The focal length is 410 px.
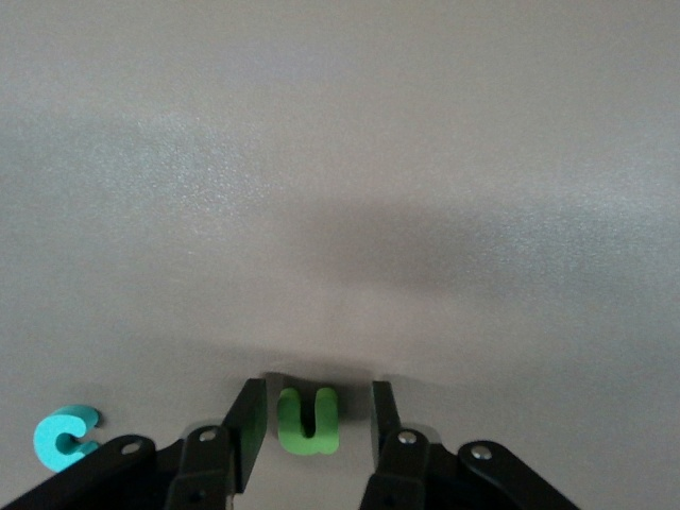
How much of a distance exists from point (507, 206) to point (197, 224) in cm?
11.7

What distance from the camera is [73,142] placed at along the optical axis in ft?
0.497

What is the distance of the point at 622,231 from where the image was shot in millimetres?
155

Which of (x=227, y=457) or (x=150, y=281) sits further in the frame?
(x=150, y=281)

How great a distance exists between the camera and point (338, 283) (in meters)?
0.158

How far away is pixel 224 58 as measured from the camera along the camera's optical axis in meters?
0.147

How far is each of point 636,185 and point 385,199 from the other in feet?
0.309

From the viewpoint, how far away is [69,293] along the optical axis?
0.159m

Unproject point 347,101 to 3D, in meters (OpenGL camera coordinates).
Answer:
(0.002, 0.057, -0.149)

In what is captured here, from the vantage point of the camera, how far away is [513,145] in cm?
15.1

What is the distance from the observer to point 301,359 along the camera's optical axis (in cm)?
16.2

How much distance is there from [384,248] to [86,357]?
125mm

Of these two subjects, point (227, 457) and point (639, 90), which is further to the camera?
point (639, 90)

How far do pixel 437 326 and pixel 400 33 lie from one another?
0.357ft

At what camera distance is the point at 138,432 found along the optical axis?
0.546ft

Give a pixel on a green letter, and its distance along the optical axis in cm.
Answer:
[308, 443], 15.5 cm

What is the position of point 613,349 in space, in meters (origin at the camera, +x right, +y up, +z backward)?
(0.106, -0.035, -0.161)
